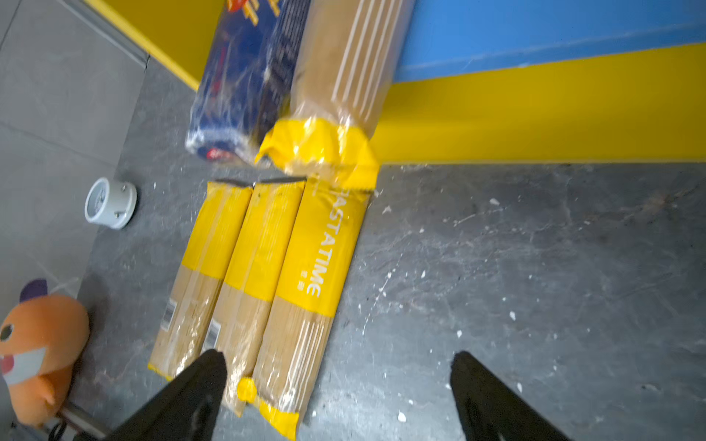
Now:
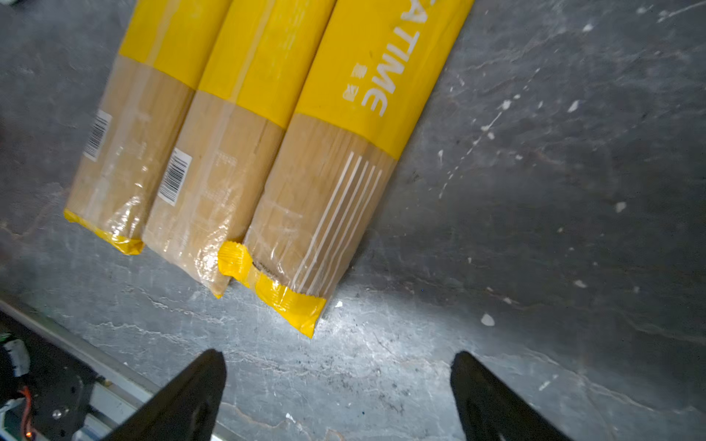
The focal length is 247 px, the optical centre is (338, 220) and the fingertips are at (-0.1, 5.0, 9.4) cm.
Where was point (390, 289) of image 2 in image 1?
[343, 400]
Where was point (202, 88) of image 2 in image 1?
[226, 282]
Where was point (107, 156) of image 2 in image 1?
[174, 328]
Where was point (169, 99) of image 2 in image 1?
[208, 289]
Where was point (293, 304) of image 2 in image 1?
[280, 419]
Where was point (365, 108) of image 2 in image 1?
[308, 294]
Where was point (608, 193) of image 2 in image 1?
[451, 325]
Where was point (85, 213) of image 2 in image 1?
[160, 365]
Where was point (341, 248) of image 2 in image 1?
[305, 377]
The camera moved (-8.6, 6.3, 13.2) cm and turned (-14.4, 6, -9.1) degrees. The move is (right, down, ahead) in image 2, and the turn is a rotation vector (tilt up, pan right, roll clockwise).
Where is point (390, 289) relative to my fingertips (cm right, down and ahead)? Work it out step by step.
In image 1: (343, 400)
Lens distortion: small
With the camera's turn undone = (343, 400) rotated by (14.4, -6, 9.1) degrees = (298, 316)
Shift in x = 298 - 390 = -92 px
Pixels from centre = 298 - 338 = -40 px
Depth = (focal length · move right - pixels from centre · move ahead) / shift = (247 · (-8.6) - (-40) · 13.2) / (-92) = (-2124.2 - (-528)) / (-92) = -1596.2 / (-92) = 17.4 cm
Right of the camera ≈ 3.7 cm
Down from the camera ≈ 4.6 cm
Offset = (right, down, depth) - fingertips = (3.7, 4.6, 17.4) - (-0.1, 5.0, 9.4) = (3.8, -0.4, 8.0) cm
If I closed now, would that point be between the fingertips? no
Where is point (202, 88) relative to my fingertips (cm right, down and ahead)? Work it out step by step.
In image 1: (226, 282)
Lens distortion: small, but non-square pixels can throw off triangulation
Depth by eye ≈ 18.9 cm
Right of the camera ≈ -10.3 cm
Down from the camera ≈ -9.4 cm
Offset = (right, down, depth) - fingertips = (-10.3, -9.4, 18.9) - (-0.1, 5.0, 9.4) = (-10.2, -14.4, 9.5) cm
If I closed now, would that point be between the fingertips? no
